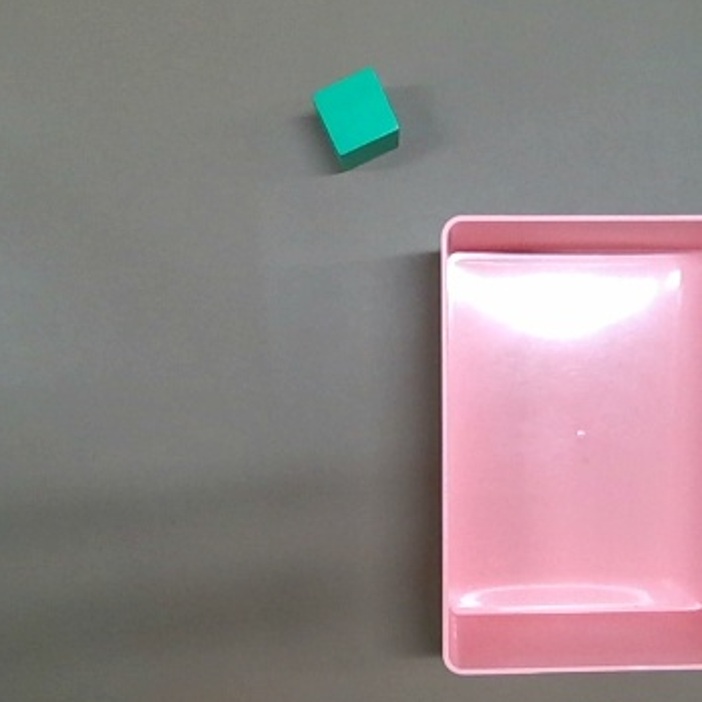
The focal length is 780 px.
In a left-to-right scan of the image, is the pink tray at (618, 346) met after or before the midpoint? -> after
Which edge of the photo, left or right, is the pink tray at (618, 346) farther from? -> left
